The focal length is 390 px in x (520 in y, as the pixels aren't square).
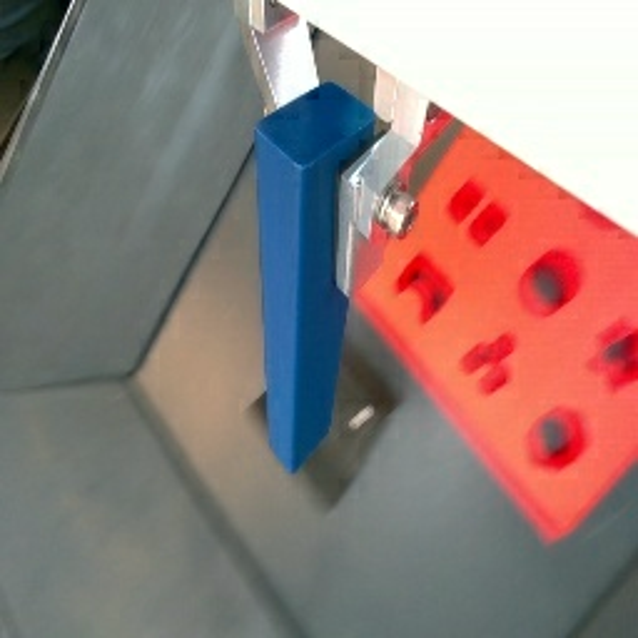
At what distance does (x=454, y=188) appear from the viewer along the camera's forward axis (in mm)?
350

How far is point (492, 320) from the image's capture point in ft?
1.091

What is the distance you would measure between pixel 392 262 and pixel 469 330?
3.26 inches

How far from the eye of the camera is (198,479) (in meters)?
0.489

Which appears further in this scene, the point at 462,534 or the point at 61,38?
the point at 61,38

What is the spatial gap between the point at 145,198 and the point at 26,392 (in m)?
0.254

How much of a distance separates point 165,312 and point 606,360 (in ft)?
1.593

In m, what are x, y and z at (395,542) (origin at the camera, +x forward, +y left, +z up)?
(0.399, -0.086, -0.172)

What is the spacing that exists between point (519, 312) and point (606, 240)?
7.6 cm

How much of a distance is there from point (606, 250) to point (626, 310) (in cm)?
3.8

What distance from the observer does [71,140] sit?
1.431 feet

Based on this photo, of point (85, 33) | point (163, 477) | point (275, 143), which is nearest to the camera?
point (275, 143)

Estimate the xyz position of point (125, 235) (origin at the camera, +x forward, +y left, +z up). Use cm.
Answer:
(47.8, 23.0, 7.8)

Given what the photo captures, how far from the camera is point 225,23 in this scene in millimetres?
438

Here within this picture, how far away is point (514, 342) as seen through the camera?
1.067 feet

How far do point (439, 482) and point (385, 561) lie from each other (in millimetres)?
86

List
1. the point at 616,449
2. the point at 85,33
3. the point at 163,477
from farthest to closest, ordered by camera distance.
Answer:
the point at 163,477, the point at 85,33, the point at 616,449

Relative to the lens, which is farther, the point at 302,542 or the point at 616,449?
the point at 302,542

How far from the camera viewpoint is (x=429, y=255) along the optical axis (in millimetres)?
355

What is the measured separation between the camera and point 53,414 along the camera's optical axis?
49.6 centimetres

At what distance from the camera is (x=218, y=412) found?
48.5cm

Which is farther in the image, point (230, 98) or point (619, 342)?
point (230, 98)

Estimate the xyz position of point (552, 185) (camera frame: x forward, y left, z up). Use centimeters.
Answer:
(32.3, -20.1, 8.4)
